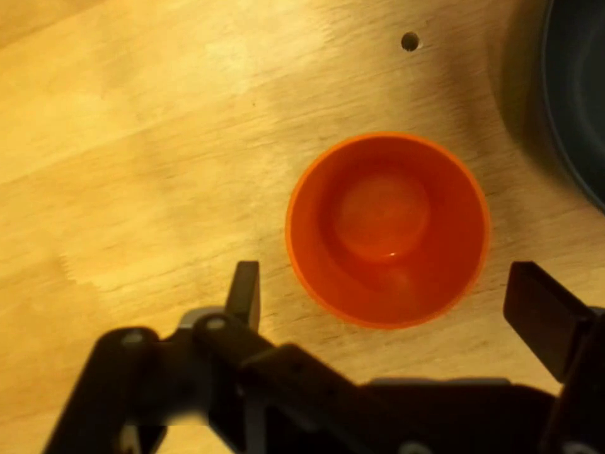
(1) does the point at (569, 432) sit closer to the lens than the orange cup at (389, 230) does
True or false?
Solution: True
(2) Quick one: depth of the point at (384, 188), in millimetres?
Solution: 264 millimetres
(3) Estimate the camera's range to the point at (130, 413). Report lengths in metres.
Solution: 0.085 metres
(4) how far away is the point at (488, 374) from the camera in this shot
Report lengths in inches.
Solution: 10.6 inches
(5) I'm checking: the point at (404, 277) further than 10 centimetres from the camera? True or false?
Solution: True
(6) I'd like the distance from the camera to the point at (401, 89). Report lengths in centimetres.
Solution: 25.9 centimetres
